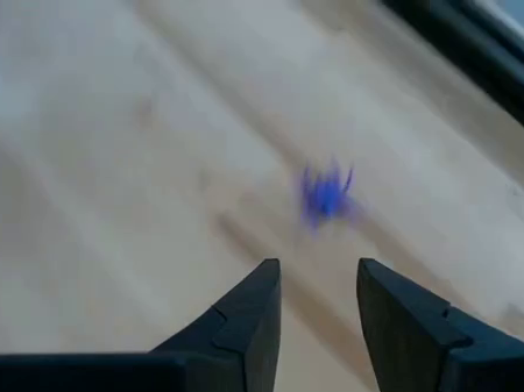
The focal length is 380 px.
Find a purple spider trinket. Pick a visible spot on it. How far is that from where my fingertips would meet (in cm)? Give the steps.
Where the fingertips would meet: pixel (325, 274), depth ≈ 10.9 cm
Purple spider trinket: pixel (326, 201), depth ≈ 17.3 cm
Ahead = object depth − fingertip depth = 17.3 − 10.9 = 6.4 cm
Right of the fingertips ≈ 0.7 cm
Down from the fingertips ≈ -2.2 cm
Straight-line distance = √(ahead² + right² + down²) = √(6.4² + 0.7² + (-2.2)²) = 6.8 cm
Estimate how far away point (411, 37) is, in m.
0.19
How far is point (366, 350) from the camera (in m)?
0.16
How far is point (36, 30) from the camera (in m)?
0.19
